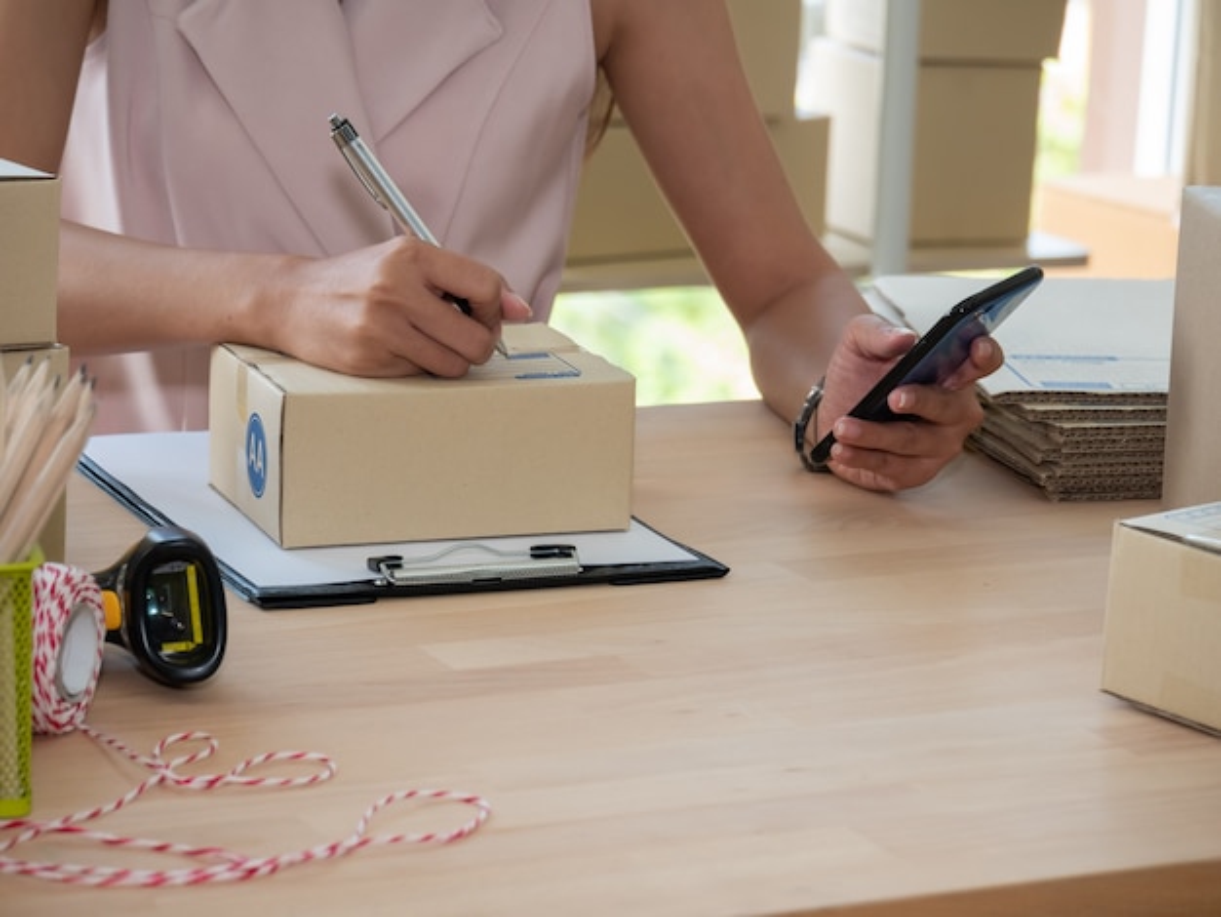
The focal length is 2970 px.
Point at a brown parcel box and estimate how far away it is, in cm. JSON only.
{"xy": [424, 445], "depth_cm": 141.3}
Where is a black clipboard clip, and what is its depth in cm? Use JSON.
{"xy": [478, 564], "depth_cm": 140.0}
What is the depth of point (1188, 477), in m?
1.505
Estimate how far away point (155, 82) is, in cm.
177.5
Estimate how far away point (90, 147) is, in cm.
186.7
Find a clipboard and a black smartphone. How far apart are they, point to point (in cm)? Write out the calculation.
Clipboard: pixel (365, 566), depth ≈ 139.2 cm
Black smartphone: pixel (943, 348), depth ≈ 152.2 cm
Difference in the image plane ≈ 30.5 cm
Depth difference = 152.2 - 139.2 = 13.0 cm
Distance = √(difference in the image plane² + depth difference²) = √(30.5² + 13.0²) = 33.2 cm
